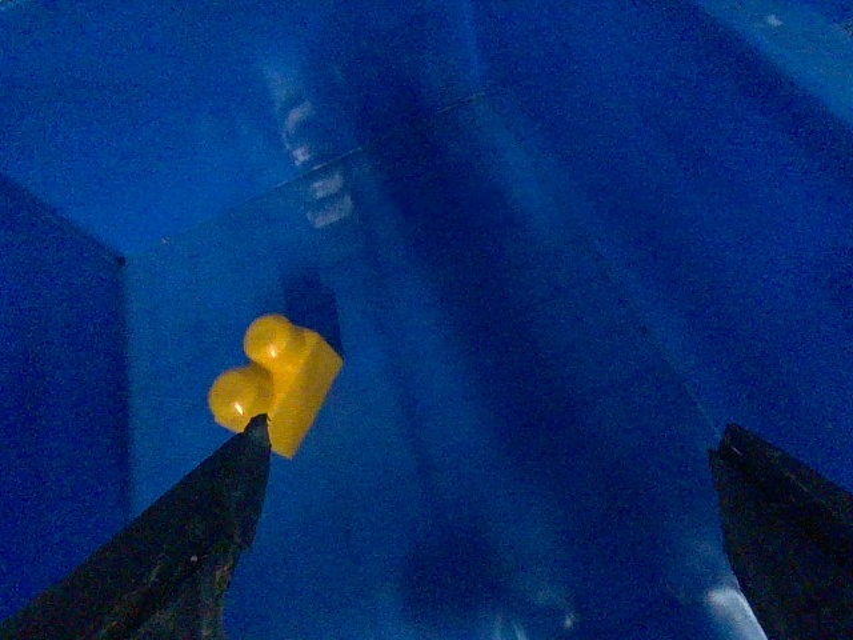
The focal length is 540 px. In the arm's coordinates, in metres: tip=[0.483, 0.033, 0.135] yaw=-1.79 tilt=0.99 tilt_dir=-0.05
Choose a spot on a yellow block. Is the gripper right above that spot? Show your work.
Yellow block: pixel (275, 384)
Spot straight below the gripper: (553, 526)
Offset right in the picture: about -0.132 m
Offset up in the picture: about 0.073 m
Picture right, in the arm's axes = (cos(yaw), sin(yaw)) = (cos(-1.79), sin(-1.79)) = (-0.217, -0.976)
Picture up, in the arm's axes = (-sin(yaw), cos(yaw)) = (0.976, -0.217)
Move = offset right * picture right + offset up * picture up = -0.132 * (-0.217, -0.976) + 0.073 * (0.976, -0.217) = (0.100, 0.113) m
Goal = tip + move = (0.483, 0.033) + (0.100, 0.113) = (0.583, 0.146) m
Distance to move = sqrt(0.100^2 + 0.113^2) = 0.151 m
Lined up (within 0.02 m)? 0.151 >= 0.02, so no
